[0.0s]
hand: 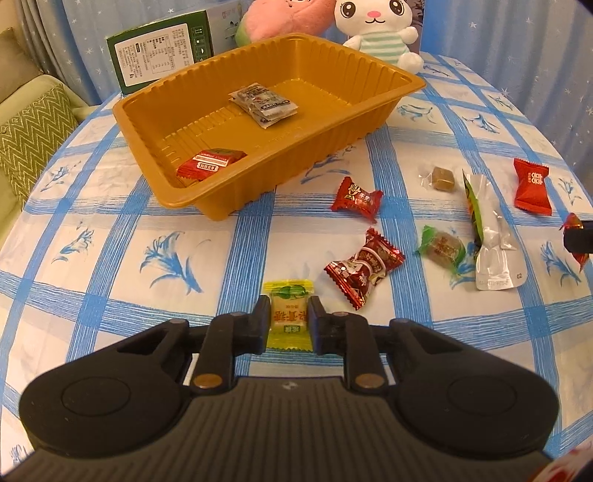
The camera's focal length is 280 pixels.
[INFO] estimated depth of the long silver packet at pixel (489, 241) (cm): 17
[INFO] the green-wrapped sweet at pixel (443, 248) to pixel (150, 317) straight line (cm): 21
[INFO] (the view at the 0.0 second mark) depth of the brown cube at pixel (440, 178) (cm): 22
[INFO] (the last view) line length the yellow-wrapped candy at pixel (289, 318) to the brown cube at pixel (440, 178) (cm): 19
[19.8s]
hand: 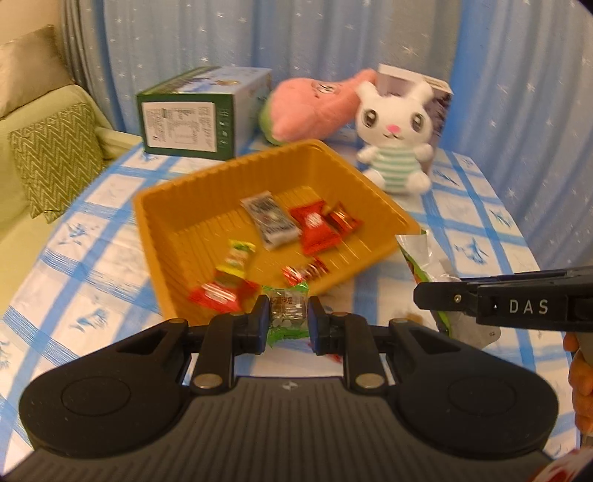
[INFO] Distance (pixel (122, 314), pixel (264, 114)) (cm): 42
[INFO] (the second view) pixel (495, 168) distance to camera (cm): 58
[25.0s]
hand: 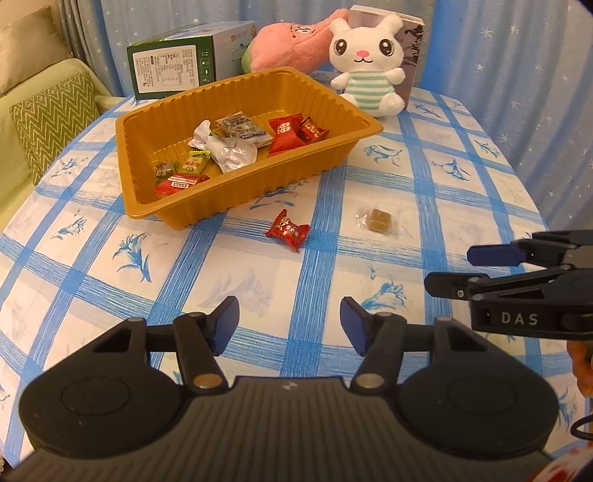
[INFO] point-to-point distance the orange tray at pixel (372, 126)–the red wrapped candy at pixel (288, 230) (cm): 15
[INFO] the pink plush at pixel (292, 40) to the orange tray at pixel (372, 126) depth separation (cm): 16
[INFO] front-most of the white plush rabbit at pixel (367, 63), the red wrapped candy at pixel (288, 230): red wrapped candy
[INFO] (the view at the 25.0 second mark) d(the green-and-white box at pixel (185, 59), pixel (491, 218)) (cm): 56
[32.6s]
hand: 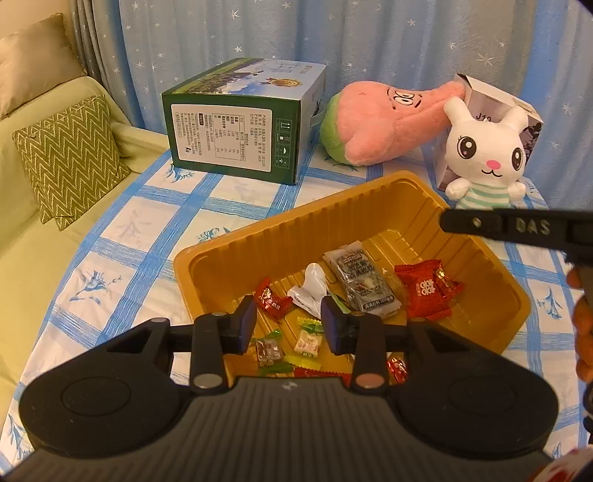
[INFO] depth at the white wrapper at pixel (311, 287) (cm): 24
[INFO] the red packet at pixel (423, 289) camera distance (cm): 24
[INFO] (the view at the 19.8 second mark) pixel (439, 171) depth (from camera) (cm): 52
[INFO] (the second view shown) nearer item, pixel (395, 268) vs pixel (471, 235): pixel (395, 268)
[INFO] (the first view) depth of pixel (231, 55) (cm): 29
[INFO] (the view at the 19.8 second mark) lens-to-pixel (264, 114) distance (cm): 49
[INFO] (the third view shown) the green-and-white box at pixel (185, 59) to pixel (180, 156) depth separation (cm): 7
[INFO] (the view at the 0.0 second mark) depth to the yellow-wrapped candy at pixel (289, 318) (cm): 15
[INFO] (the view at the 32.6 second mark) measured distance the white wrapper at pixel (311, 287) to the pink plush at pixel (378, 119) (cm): 26
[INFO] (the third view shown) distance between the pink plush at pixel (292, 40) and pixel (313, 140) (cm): 27
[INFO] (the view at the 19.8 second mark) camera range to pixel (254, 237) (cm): 35
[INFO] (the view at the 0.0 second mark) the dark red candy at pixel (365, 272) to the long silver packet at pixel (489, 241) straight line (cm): 11
